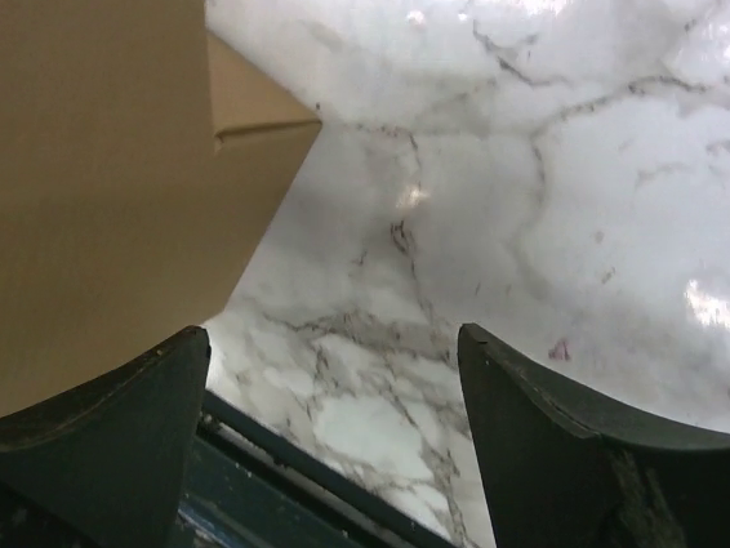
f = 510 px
For this image, determine the depth of the point at (306, 547). Answer in centimetres. Answer in a sentence. The distance from the camera to the point at (306, 547) is 27.0 cm.
Check which of the point at (35, 365) and the point at (524, 258) is farther from the camera. Answer in a sentence. Of the point at (35, 365) and the point at (524, 258), the more remote from the camera is the point at (524, 258).
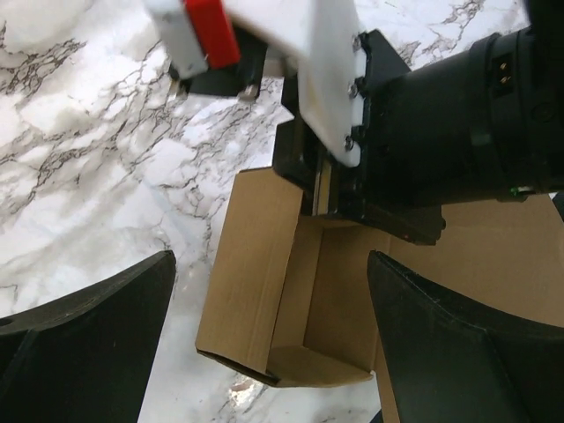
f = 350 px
For this image, determine the depth of the point at (235, 239). Answer in centimetres. Answer in a sentence. The distance from the camera to the point at (235, 239) is 19.5 cm.
Check which of the point at (523, 143) and the point at (10, 263) is farther from the camera. Answer in a sentence. Of the point at (523, 143) and the point at (10, 263), the more remote from the camera is the point at (10, 263).
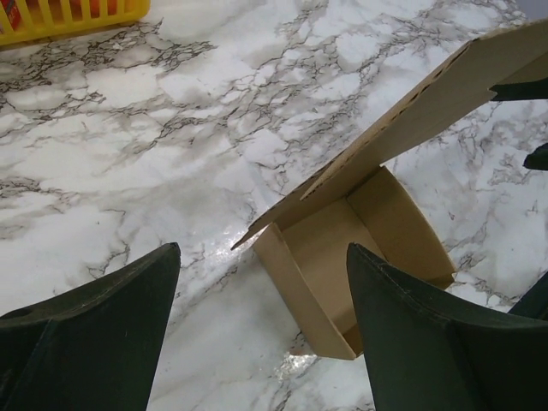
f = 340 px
For this image, determine the depth of the point at (469, 144). Answer in centimetres. Answer in a sentence. The distance from the camera to the point at (469, 144) is 40.3 cm.
Check which of the point at (274, 169) and the point at (379, 88) is farther from the camera. Answer in a sentence. Of the point at (274, 169) and the point at (379, 88), the more remote from the camera is the point at (379, 88).
